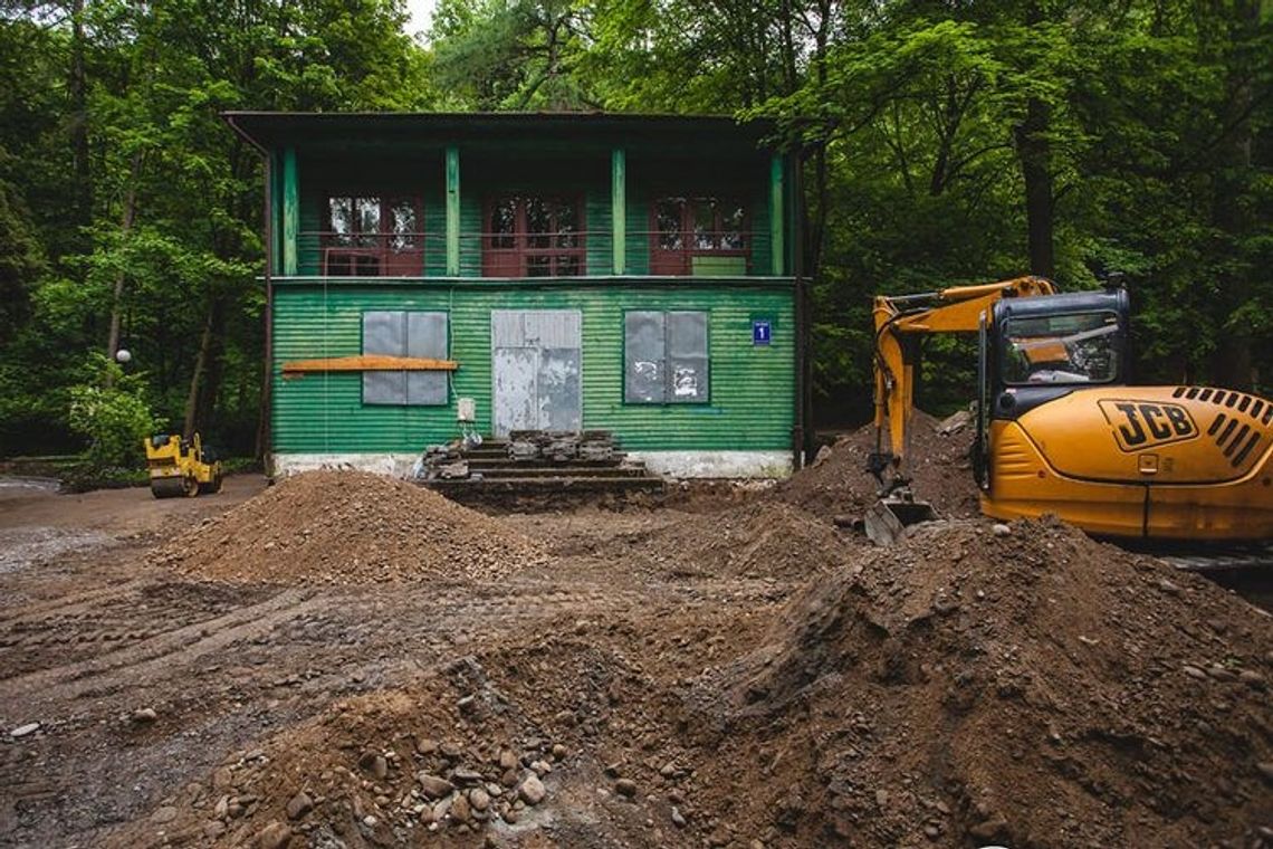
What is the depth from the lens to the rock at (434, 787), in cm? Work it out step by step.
Opposite edges: (417, 779), (454, 789)
True span parallel to the image plane ~ 17.3 cm
Span in the image = sqrt((454 - 417)**2 + (789 - 779)**2) = 38 px
Focal length ~ 770 px
Distance = focal length * true span / span in the image = 770 * 17.3 / 38 = 350.6 cm
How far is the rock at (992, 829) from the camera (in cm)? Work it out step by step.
Opposite edges: (968, 831), (1011, 831)
True span parallel to the image plane ~ 17.2 cm
Span in the image = 1011 - 968 = 43 px
Distance = focal length * true span / span in the image = 770 * 17.2 / 43 = 308.0 cm
